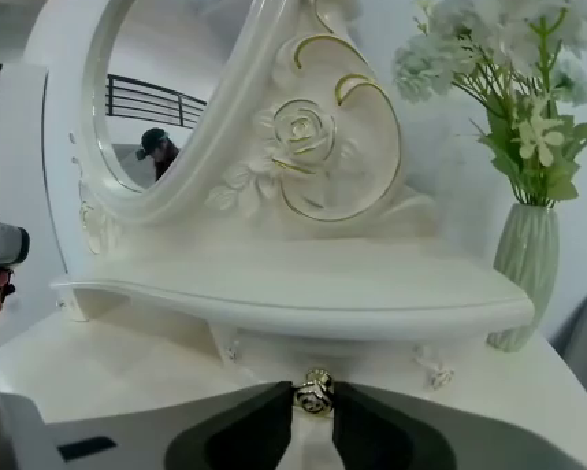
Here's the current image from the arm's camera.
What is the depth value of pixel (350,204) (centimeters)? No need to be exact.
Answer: ~18 centimeters
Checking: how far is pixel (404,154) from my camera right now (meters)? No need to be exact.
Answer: ~0.16 meters
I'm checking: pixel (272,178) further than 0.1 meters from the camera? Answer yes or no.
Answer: Yes
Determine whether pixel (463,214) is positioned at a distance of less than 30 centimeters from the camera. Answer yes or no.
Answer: Yes
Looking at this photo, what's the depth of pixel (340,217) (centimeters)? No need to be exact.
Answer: ~19 centimeters
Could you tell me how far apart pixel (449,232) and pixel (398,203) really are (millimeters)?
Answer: ~55 millimeters
